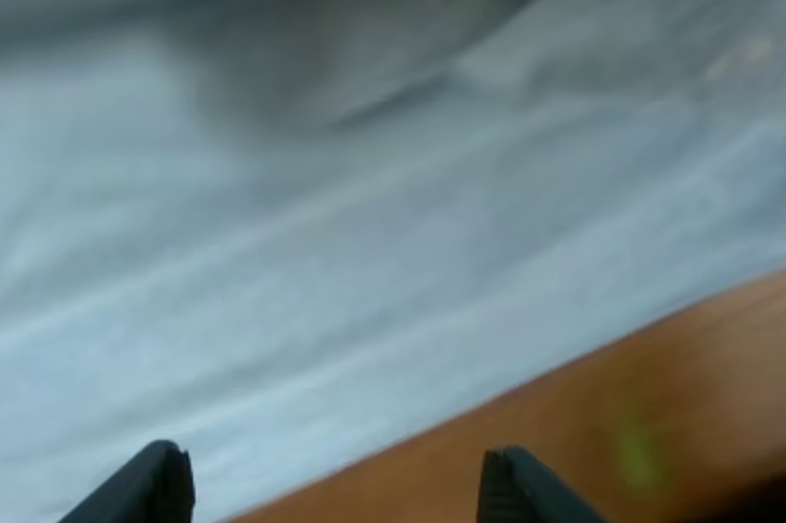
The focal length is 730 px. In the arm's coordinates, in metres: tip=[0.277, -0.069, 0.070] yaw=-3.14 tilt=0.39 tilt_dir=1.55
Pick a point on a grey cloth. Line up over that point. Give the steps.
Grey cloth: pixel (196, 129)
Spot straight below the gripper: (338, 113)
Offset right in the image ≈ -0.029 m
Offset up in the image ≈ -0.004 m
Image right, in the arm's axes = (cos(yaw), sin(yaw)) = (cos(-3.14), sin(-3.14)) = (-1.000, -0.002)
Image up, in the arm's axes = (-sin(yaw), cos(yaw)) = (0.002, -1.000)
Move = offset right × image right + offset up × image up = -0.029 × (-1.000, -0.002) + (-0.004) × (0.002, -1.000) = (0.029, 0.004) m
Goal = tip + move = (0.277, -0.069) + (0.029, 0.004) = (0.306, -0.065) m
Length of the move = √(0.029² + 0.004²) = 0.029 m
Lined up before the move (within 0.02 m)? 0.029 ≥ 0.02, so no
